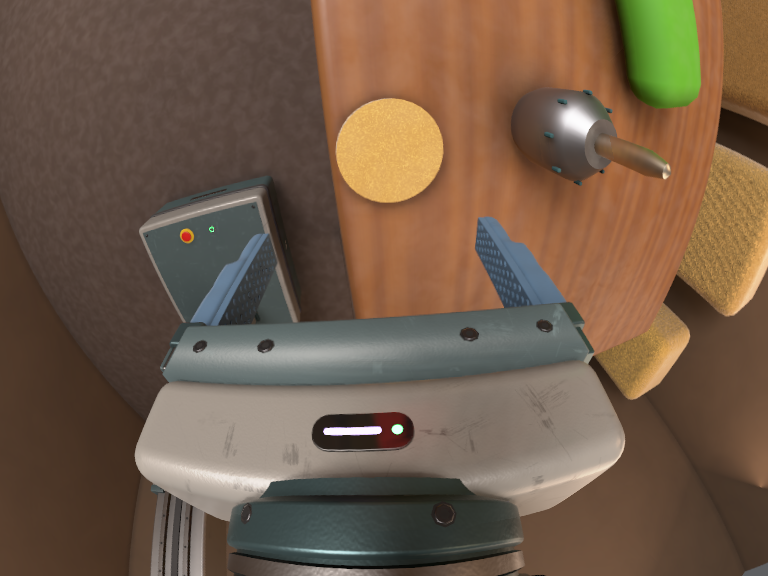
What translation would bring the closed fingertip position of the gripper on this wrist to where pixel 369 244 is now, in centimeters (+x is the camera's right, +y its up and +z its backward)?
(-1.2, 2.6, -20.3)

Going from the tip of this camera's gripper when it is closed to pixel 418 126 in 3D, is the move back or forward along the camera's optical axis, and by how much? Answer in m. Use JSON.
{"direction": "forward", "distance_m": 0.120}

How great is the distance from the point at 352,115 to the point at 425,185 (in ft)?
0.36

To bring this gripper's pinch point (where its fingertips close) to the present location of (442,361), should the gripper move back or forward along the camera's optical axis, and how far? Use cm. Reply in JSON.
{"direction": "back", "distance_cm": 9.6}

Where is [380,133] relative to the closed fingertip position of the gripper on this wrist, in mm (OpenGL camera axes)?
(2, 127, -118)

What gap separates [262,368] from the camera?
0.07 metres

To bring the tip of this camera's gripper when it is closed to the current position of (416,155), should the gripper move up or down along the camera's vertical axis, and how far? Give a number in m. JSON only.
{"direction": "up", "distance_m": 0.112}

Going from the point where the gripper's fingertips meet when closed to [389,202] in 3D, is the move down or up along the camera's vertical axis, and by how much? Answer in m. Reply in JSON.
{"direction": "up", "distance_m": 0.067}

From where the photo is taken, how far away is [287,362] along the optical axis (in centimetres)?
6.8

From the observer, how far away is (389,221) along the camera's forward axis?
1.155 ft

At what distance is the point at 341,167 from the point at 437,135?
105 millimetres

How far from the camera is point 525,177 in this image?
0.35 m

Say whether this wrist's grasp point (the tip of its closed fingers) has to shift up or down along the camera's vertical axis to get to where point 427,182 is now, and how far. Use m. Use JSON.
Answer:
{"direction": "up", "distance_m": 0.089}

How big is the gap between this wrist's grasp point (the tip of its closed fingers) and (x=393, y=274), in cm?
23.5

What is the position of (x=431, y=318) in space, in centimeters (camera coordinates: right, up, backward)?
(1.2, -0.8, -7.7)

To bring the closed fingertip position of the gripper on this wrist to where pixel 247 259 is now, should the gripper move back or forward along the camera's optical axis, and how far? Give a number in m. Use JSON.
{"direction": "back", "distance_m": 0.027}

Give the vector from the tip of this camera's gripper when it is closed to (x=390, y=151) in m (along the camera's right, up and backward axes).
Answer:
(0.012, 0.113, -0.131)

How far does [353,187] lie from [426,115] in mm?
107

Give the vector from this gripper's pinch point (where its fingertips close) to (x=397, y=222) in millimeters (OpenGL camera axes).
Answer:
(21, 51, -193)

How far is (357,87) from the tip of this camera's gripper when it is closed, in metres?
0.20
